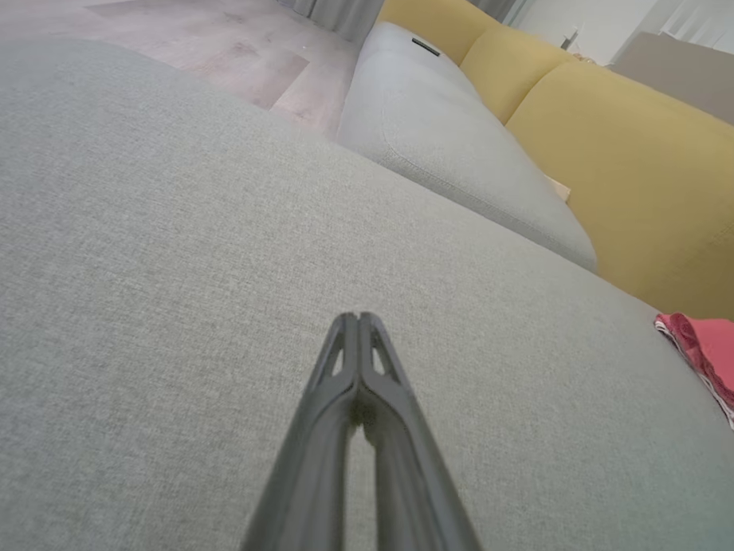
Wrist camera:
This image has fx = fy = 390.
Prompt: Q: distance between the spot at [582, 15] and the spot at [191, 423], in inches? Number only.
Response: 107

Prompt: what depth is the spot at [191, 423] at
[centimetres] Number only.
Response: 16

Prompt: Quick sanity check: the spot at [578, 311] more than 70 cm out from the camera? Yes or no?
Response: No

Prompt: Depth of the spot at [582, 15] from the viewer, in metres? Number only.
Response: 2.10

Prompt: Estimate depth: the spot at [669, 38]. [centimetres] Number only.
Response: 145

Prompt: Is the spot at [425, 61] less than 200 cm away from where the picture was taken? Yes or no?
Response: Yes

